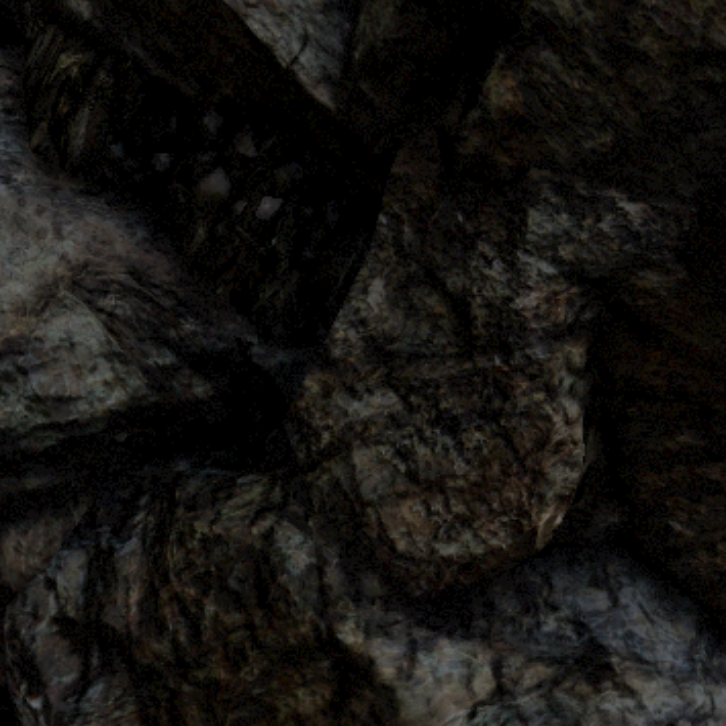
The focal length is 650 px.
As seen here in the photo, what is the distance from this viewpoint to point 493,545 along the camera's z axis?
251 centimetres

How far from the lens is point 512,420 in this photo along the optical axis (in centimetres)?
251

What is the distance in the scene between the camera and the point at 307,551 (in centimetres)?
261

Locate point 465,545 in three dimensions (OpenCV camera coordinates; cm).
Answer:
(37, 64, 255)

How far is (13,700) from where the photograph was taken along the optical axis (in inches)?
119

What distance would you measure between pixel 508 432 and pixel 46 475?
7.05ft

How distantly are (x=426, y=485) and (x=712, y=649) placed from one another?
4.97ft

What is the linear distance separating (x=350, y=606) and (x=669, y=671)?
1.30 m

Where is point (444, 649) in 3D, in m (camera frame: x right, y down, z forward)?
(0.28, 0.96, 2.47)

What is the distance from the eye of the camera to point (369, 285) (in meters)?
2.87

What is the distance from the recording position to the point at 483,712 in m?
2.36

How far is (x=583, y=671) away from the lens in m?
2.65

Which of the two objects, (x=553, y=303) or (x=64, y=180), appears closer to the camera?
(x=553, y=303)

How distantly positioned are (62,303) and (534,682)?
2593mm

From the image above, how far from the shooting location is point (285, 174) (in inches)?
126

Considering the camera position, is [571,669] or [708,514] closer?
[571,669]

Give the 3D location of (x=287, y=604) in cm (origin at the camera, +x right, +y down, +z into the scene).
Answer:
(-28, 85, 256)

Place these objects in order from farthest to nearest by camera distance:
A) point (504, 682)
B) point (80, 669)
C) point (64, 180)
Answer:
point (64, 180) → point (80, 669) → point (504, 682)

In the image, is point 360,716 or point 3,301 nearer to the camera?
point 360,716

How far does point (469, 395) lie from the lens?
8.56ft

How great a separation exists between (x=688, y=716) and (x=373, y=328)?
1.86m

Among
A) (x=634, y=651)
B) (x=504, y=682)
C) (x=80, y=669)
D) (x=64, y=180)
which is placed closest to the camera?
(x=504, y=682)

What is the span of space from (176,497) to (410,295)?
143cm
